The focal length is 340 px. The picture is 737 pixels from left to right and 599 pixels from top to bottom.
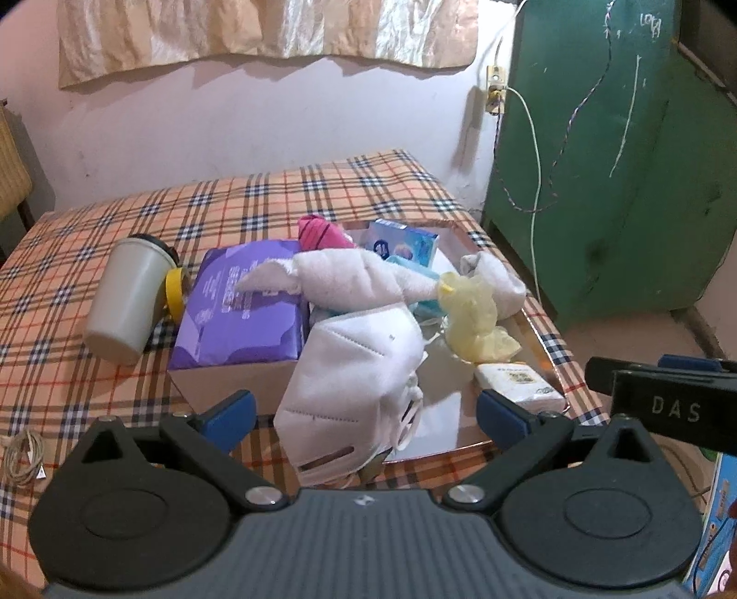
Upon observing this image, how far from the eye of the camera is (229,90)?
2.580 feet

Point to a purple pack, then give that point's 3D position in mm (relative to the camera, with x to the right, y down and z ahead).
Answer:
[244,304], at (-91, -7, 246)

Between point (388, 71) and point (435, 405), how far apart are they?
0.986 meters

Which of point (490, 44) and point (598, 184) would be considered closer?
point (598, 184)

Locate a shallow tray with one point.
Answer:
[453, 408]

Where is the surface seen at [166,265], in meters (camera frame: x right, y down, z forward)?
(-0.205, -0.049, 0.305)

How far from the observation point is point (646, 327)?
0.945 metres

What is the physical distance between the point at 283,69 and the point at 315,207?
0.631 meters

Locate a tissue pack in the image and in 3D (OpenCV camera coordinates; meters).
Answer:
[516, 383], at (0.115, 0.053, 0.242)

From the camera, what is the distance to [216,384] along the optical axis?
8.72 inches

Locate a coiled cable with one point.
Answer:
(23,456)

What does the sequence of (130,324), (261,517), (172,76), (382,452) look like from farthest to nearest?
(172,76)
(130,324)
(382,452)
(261,517)

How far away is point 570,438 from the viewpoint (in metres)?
0.080

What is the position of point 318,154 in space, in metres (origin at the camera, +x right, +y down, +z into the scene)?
(-0.155, -0.507, 1.003)

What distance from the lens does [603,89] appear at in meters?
0.511

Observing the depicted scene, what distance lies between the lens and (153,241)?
0.301 metres

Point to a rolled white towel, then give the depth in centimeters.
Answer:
(350,277), 26.2 centimeters

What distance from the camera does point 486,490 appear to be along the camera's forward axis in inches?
2.40

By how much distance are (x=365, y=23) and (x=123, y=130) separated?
2.630 ft

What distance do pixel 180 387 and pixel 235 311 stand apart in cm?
7.1

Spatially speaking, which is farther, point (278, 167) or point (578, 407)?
point (278, 167)

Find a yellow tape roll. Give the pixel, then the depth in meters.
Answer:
(175, 290), 0.286 meters

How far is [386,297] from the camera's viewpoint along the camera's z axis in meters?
0.267
